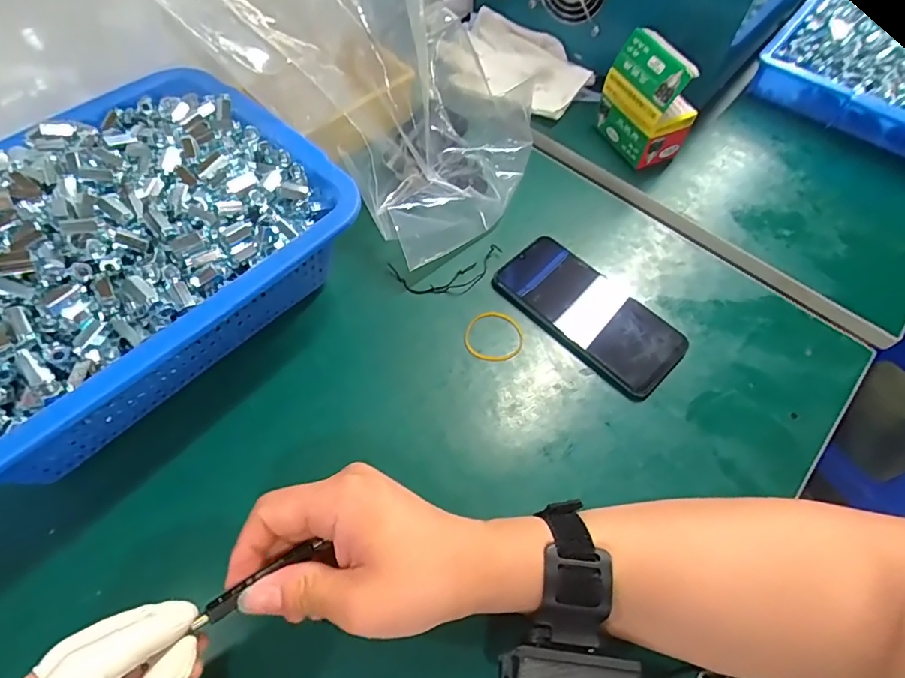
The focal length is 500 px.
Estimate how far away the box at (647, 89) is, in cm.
48.7
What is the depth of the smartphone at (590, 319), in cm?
41.3
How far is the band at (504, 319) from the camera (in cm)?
40.6
